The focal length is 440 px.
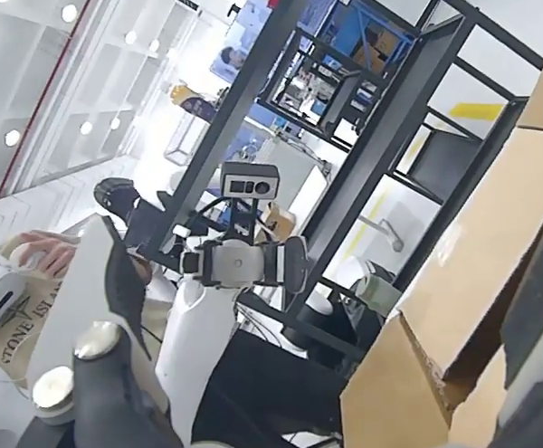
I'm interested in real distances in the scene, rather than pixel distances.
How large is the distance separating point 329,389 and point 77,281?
110.6cm

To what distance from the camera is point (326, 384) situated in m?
1.122

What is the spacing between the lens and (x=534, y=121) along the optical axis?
0.363 m

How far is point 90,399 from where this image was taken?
3.02 inches

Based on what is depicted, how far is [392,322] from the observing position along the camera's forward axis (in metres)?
0.461

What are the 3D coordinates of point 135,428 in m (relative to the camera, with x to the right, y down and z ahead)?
(-0.020, 0.031, 0.073)

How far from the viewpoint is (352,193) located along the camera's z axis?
36.72 inches

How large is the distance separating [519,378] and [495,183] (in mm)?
352

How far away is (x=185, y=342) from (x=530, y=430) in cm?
66.6

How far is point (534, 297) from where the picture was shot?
8.2 centimetres

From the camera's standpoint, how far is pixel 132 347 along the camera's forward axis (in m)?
0.086

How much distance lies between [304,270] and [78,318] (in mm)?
363

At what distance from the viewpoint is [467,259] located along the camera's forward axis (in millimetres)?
377

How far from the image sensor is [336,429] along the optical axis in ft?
3.627

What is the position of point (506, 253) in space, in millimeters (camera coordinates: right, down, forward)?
(182, 30, 327)

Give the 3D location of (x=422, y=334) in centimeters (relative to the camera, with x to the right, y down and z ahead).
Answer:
(13.5, 10.7, 39.8)

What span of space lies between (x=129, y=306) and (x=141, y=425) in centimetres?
3.1
